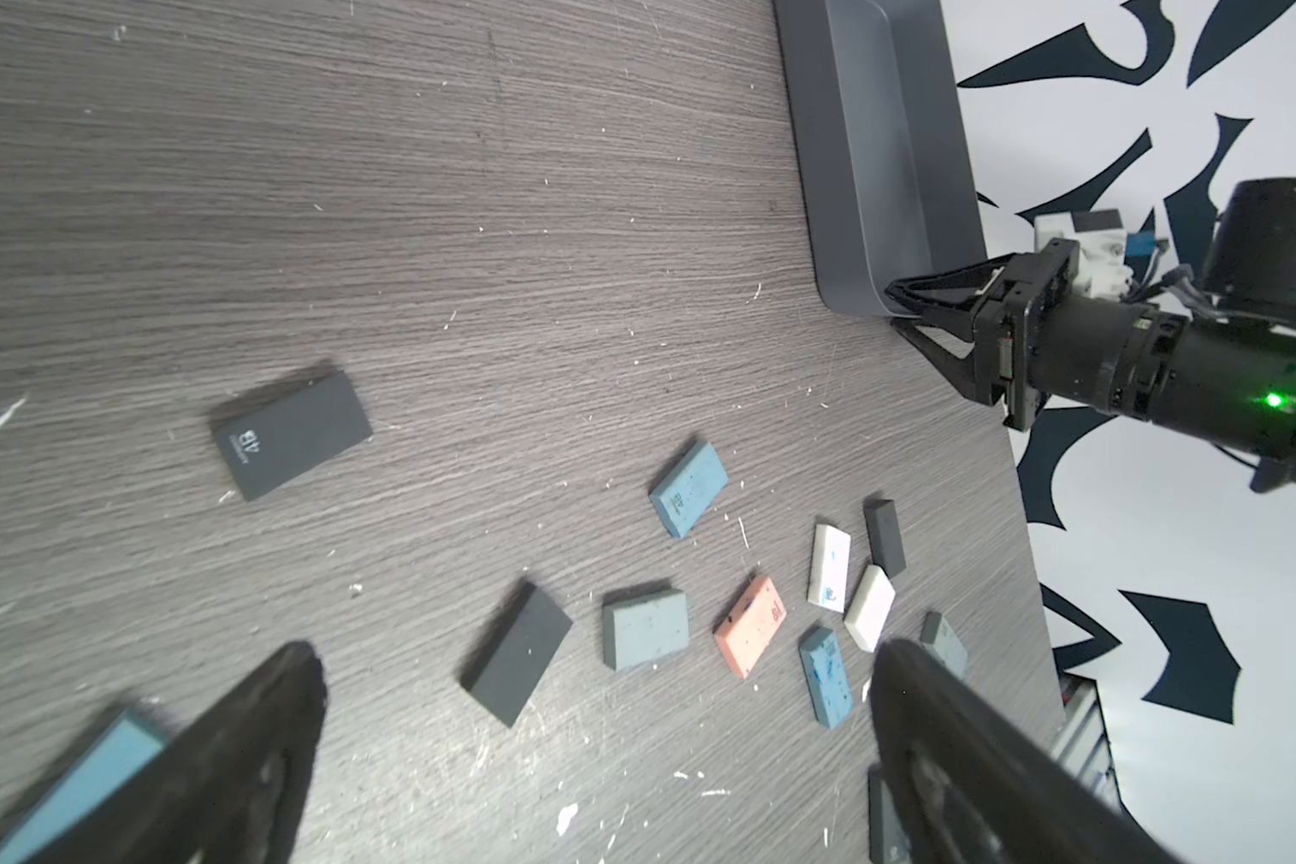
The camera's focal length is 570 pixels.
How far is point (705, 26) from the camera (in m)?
0.370
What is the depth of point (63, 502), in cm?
16.8
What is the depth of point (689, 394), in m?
0.317
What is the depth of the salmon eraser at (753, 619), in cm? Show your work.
True span ~ 4.7 cm
Opposite edges: (726, 660), (775, 589)
Apparent span = sqrt((775 - 726)**2 + (660 - 589)**2) = 86 px
Depth = focal length * true span / apparent span = 570 * 4.7 / 86 = 31.2 cm
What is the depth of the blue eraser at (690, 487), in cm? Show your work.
True span ~ 4.6 cm
Opposite edges: (662, 521), (717, 457)
Apparent span = sqrt((717 - 662)**2 + (521 - 457)**2) = 84 px
Depth = focal length * true span / apparent span = 570 * 4.6 / 84 = 31.2 cm
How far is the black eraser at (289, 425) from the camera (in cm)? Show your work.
True span ~ 2.5 cm
Opposite edges: (277, 401), (310, 468)
Apparent span = sqrt((310 - 277)**2 + (468 - 401)**2) = 75 px
Depth = focal length * true span / apparent span = 570 * 2.5 / 75 = 19.0 cm
